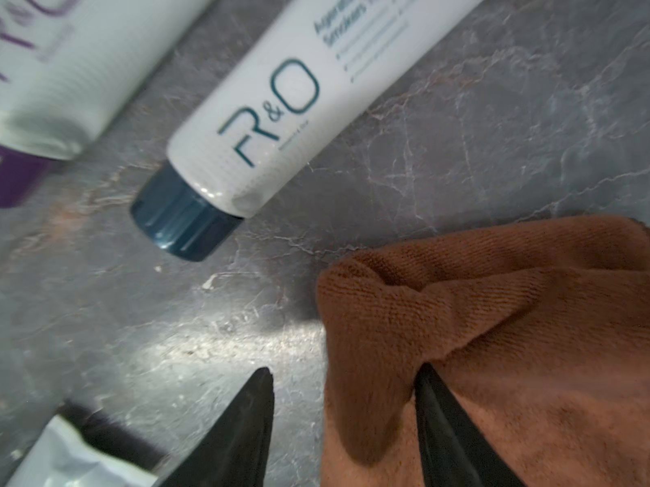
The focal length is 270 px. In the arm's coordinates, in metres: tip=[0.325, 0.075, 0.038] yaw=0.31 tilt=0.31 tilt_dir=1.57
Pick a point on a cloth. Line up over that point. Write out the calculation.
Cloth: at (527, 337)
Going straight down, the gripper lands at: (337, 348)
Error right in the image ≈ 0.058 m
Error up in the image ≈ 0.022 m
Image right, in the arm's axes = (cos(yaw), sin(yaw)) = (cos(0.31), sin(0.31)) = (0.952, 0.305)
Image up, in the arm's axes = (-sin(yaw), cos(yaw)) = (-0.305, 0.952)
Move = error right × image right + error up × image up = 0.058 × (0.952, 0.305) + 0.022 × (-0.305, 0.952) = (0.049, 0.039) m
Goal = tip + move = (0.325, 0.075) + (0.049, 0.039) = (0.374, 0.114) m
Distance to move = √(0.049² + 0.039²) = 0.063 m
Already lined up (within 0.02 m)? 0.063 ≥ 0.02, so no
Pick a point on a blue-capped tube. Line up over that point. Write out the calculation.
Blue-capped tube: at (253, 106)
Going straight down, the gripper lands at: (337, 348)
Error right in the image ≈ -0.026 m
Error up in the image ≈ 0.086 m
Image right, in the arm's axes = (cos(yaw), sin(yaw)) = (cos(0.31), sin(0.31)) = (0.952, 0.305)
Image up, in the arm's axes = (-sin(yaw), cos(yaw)) = (-0.305, 0.952)
Move = error right × image right + error up × image up = -0.026 × (0.952, 0.305) + 0.086 × (-0.305, 0.952) = (-0.051, 0.074) m
Goal = tip + move = (0.325, 0.075) + (-0.051, 0.074) = (0.274, 0.149) m
Distance to move = √((-0.051)² + 0.074²) = 0.090 m
Already lined up (within 0.02 m)? 0.090 ≥ 0.02, so no
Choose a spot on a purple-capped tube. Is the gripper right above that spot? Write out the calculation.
Purple-capped tube: at (21, 85)
Going straight down, the gripper lands at: (337, 348)
Error right in the image ≈ -0.083 m
Error up in the image ≈ 0.089 m
Image right, in the arm's axes = (cos(yaw), sin(yaw)) = (cos(0.31), sin(0.31)) = (0.952, 0.305)
Image up, in the arm's axes = (-sin(yaw), cos(yaw)) = (-0.305, 0.952)
Move = error right × image right + error up × image up = -0.083 × (0.952, 0.305) + 0.089 × (-0.305, 0.952) = (-0.106, 0.059) m
Goal = tip + move = (0.325, 0.075) + (-0.106, 0.059) = (0.219, 0.134) m
Distance to move = √((-0.106)² + 0.059²) = 0.121 m
Lined up (within 0.02 m)? 0.121 ≥ 0.02, so no
